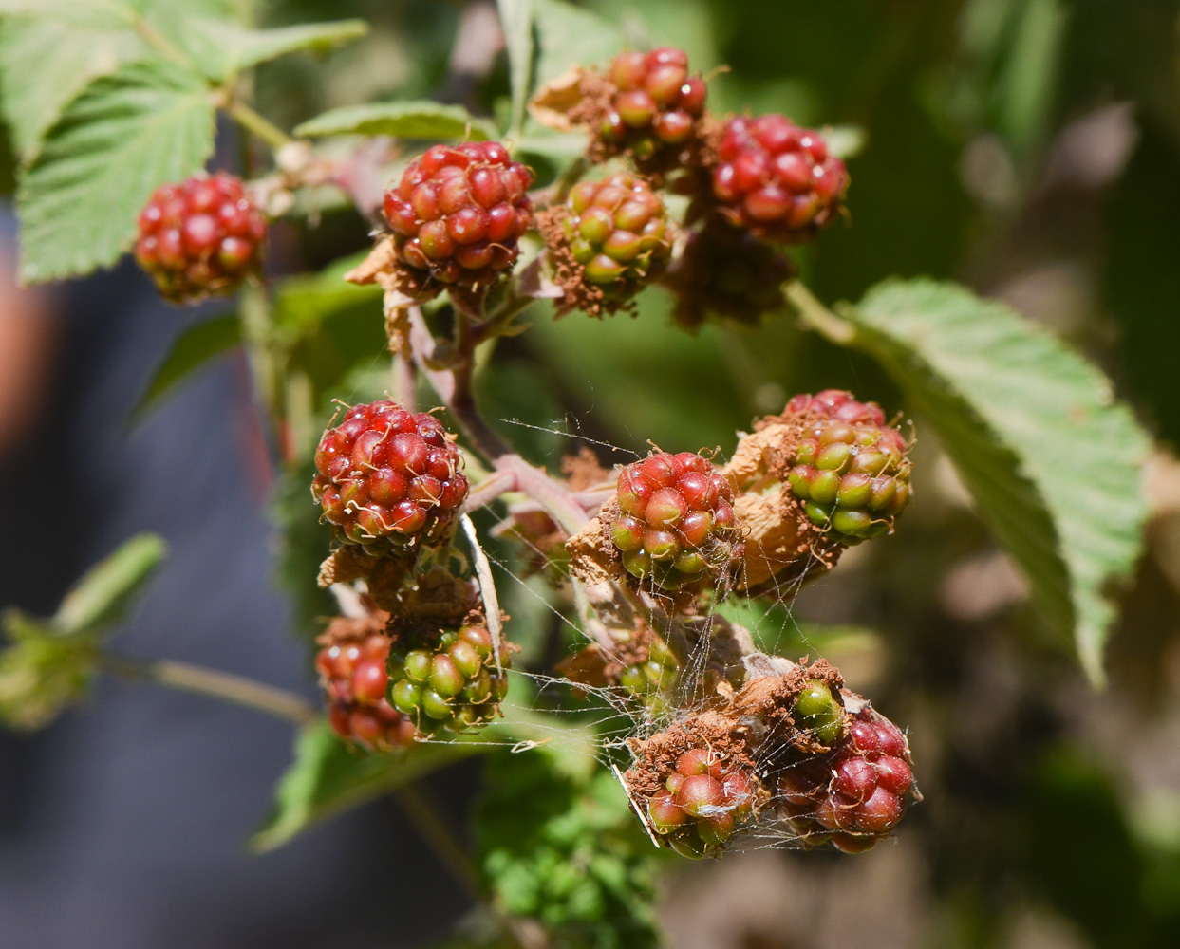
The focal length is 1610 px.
Tell me the width of the green unripe blackberry located at column 849, row 466 in the real world.
Answer: approximately 1.1 centimeters
What would you say the width of the unripe blackberry located at column 388, row 477 is?
Answer: approximately 1.1 centimeters
What's the depth of the unripe blackberry located at column 388, row 477 in this frame?
Answer: approximately 10.9 centimeters
